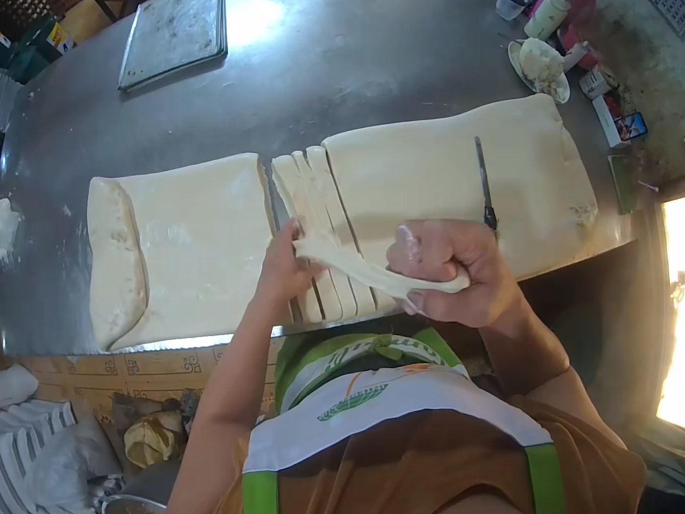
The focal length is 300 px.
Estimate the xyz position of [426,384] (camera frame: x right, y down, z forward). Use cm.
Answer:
(7.1, 10.5, 23.1)

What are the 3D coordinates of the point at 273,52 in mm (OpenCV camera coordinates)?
(-163, -526, 638)

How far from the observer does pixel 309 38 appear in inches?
24.97

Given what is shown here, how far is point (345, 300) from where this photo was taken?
586 millimetres

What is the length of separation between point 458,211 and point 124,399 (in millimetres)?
1944

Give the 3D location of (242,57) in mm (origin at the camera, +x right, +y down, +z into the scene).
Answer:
(-248, -527, 639)

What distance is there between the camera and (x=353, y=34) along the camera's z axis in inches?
24.80

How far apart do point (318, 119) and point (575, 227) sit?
2.420 feet

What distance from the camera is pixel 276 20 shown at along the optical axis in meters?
0.65

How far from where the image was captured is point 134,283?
542 mm

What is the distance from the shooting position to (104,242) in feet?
1.75

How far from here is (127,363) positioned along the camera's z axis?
1.36 m

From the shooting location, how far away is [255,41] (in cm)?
64.3

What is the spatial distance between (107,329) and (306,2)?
101.8cm

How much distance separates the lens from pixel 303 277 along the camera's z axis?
548 mm
